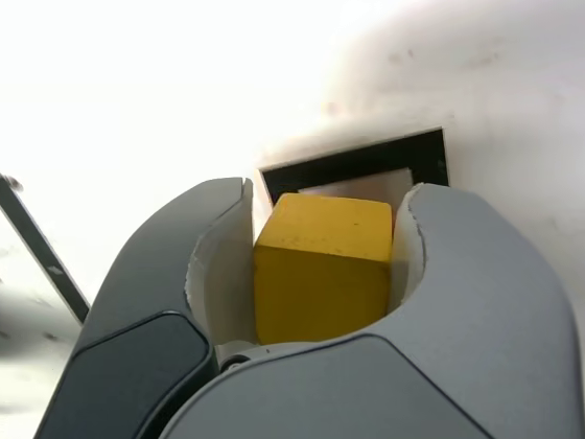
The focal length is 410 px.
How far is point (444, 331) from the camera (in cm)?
6.2
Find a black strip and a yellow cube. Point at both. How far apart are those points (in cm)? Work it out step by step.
Black strip: pixel (419, 152), depth ≈ 21.1 cm
Yellow cube: pixel (318, 292), depth ≈ 12.0 cm
Offset in the image plane ≈ 8.8 cm
Depth offset = 21.1 - 12.0 = 9.1 cm
Total distance = sqrt(offset in the image plane^2 + depth offset^2) = sqrt(8.8^2 + 9.1^2) = 12.7 cm
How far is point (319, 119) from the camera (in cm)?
21.3
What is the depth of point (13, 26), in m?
0.218
